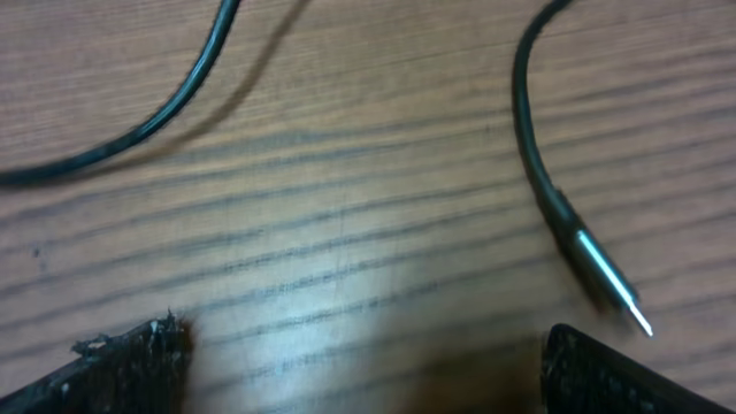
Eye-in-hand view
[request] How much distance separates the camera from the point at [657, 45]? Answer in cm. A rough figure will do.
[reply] roughly 13 cm
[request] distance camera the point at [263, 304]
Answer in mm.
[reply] roughly 102 mm
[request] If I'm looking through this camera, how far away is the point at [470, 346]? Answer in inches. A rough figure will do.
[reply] roughly 4 in
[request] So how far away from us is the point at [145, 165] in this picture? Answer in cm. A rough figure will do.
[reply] roughly 12 cm
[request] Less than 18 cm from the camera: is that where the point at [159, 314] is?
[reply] yes
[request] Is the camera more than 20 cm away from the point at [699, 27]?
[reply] no
